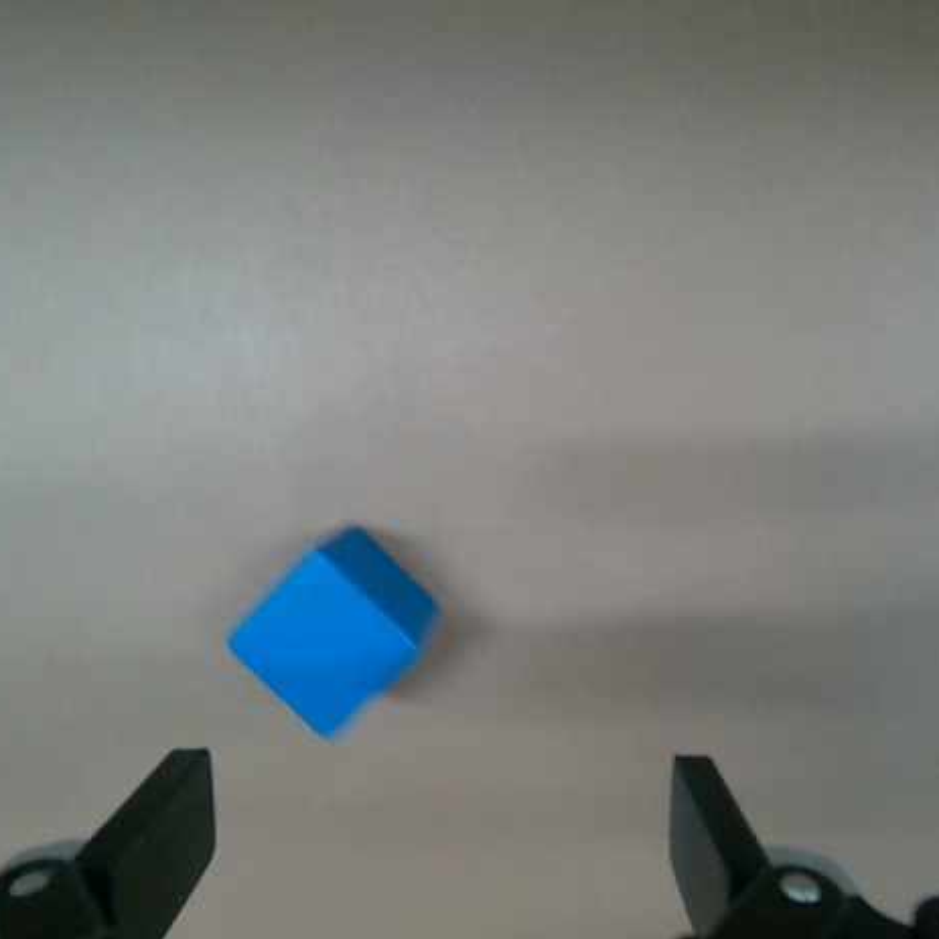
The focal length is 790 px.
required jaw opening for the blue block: 6.2cm
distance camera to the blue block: 26.5cm
